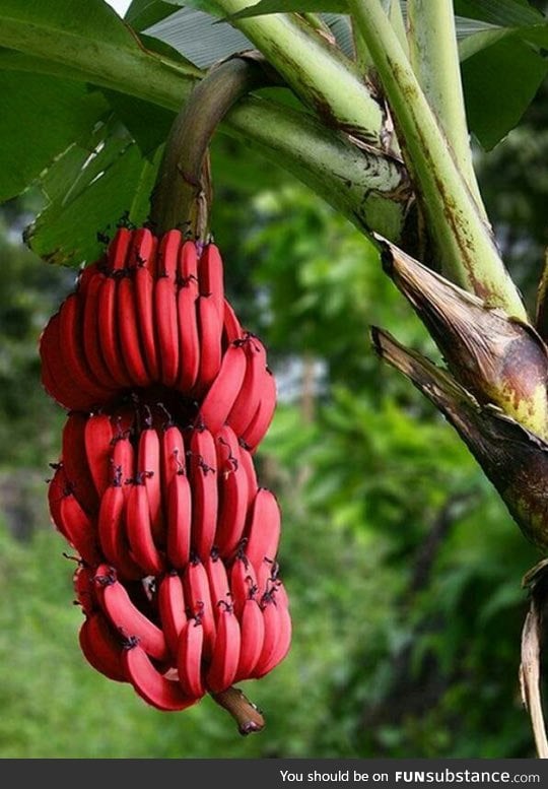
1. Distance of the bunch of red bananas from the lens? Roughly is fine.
2.0 m.
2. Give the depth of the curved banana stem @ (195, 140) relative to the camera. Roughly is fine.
2.1 m.
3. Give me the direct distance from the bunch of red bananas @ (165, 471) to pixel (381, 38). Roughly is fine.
0.6 m.
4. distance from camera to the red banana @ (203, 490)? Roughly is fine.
2.0 m.
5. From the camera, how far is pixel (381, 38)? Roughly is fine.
2.2 m.
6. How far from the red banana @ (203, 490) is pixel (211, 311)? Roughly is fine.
0.2 m.
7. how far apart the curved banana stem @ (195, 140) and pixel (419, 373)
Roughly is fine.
0.4 m.
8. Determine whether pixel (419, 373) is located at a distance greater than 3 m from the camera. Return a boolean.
False
